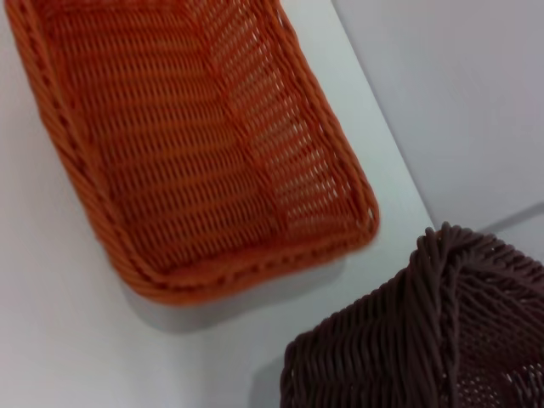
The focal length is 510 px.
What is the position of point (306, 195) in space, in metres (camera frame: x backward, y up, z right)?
(-0.450, 0.009, 0.025)

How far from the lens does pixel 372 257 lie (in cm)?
48.7

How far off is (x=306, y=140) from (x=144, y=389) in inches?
9.46

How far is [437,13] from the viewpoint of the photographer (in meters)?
0.557

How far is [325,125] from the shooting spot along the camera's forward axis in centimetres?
45.2

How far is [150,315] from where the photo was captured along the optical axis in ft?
1.157

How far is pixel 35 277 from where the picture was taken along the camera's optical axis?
12.79 inches

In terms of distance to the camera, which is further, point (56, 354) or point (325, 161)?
point (325, 161)

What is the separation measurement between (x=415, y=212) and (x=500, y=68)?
17.0 centimetres

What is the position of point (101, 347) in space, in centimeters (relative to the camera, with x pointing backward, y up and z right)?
(-33.0, -9.0, -11.2)

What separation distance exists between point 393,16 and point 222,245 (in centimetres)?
35.7

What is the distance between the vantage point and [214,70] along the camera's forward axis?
468mm

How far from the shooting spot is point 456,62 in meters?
0.562

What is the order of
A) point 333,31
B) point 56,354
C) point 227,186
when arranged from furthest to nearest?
1. point 333,31
2. point 227,186
3. point 56,354

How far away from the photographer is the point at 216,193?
42.2 cm

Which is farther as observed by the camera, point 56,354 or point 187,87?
point 187,87

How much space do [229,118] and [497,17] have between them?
0.954ft

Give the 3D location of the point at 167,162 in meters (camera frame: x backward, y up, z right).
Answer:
(-0.409, 0.034, -0.087)

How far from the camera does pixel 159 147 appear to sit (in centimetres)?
40.9

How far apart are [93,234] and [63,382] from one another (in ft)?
0.314

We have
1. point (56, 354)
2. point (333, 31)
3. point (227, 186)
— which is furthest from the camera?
point (333, 31)

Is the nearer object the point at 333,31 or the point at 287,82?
the point at 287,82

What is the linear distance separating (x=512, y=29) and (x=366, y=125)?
0.168 metres
